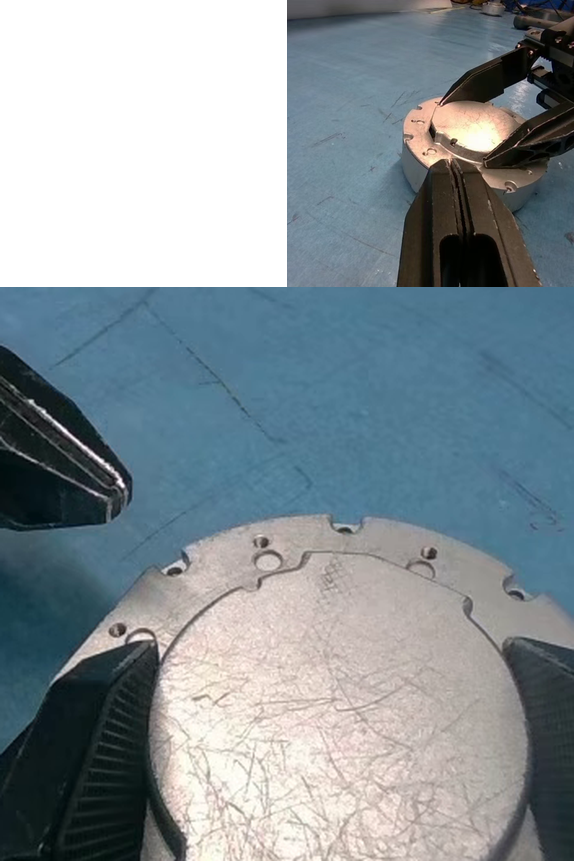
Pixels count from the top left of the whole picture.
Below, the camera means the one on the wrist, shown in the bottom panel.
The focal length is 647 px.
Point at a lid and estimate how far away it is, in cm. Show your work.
Position in the image: (336, 744)
Opposite edges: (157, 789), (516, 692)
Apparent span = √((516 − 157)² + (789 − 692)²) = 372 px
Physical span ≈ 5.4 cm
Distance = focal length × physical span / apparent span = 647 × 5.4 / 372 = 9.4 cm
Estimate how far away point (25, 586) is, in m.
0.16
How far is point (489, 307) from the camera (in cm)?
23.6
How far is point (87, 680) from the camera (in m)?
0.09
